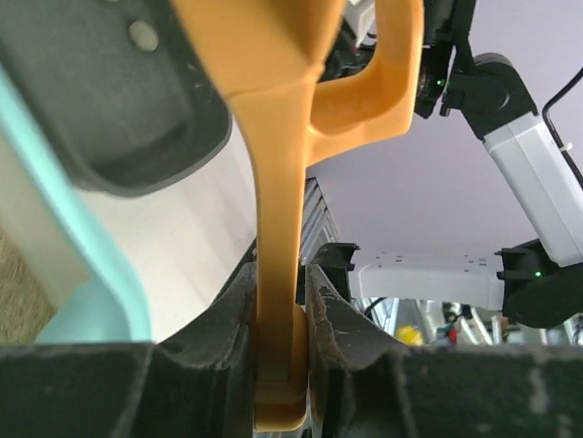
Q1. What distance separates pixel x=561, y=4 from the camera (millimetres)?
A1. That's 582 mm.

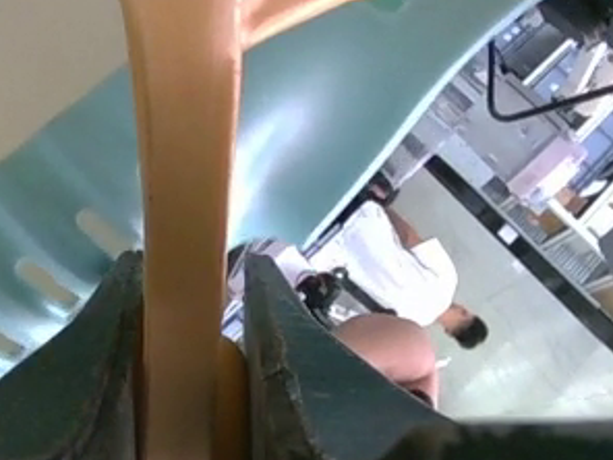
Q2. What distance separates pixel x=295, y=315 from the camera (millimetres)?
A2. That's 110 mm.

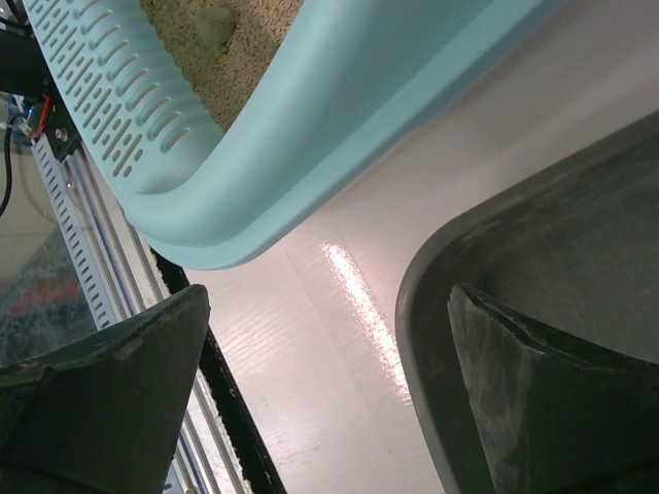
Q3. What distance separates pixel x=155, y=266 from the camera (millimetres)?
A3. That's 390 mm.

